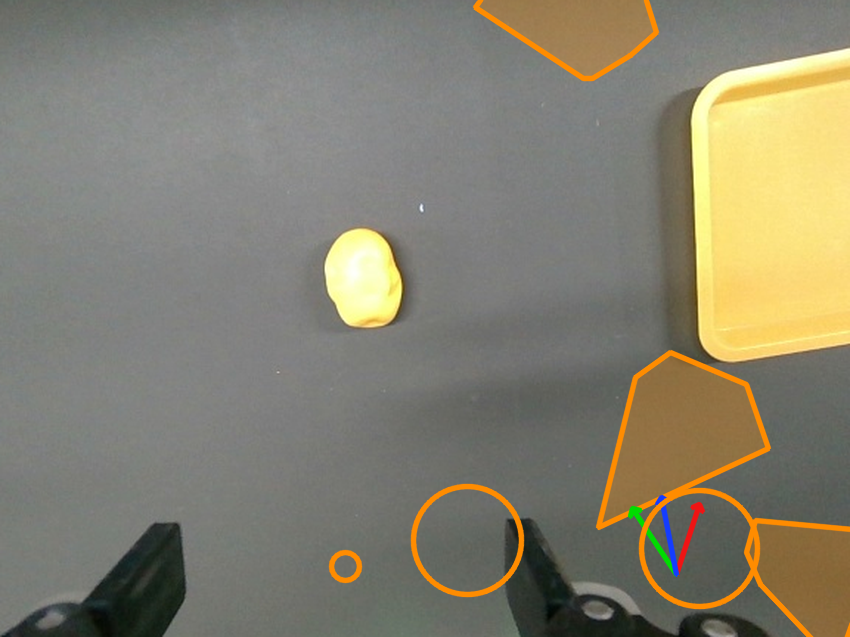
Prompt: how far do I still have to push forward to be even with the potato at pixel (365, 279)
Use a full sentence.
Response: Along where the gripper points, the separation between its tips and the potato at pixel (365, 279) is 355 mm.

